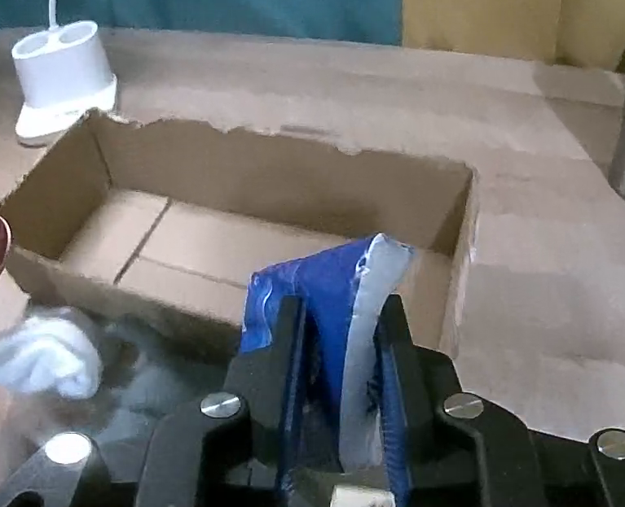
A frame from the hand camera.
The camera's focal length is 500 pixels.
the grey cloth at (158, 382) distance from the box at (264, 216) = 0.147 m
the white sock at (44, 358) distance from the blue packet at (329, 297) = 0.147 m
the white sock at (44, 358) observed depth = 0.187 m
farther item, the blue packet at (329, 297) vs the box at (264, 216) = The box
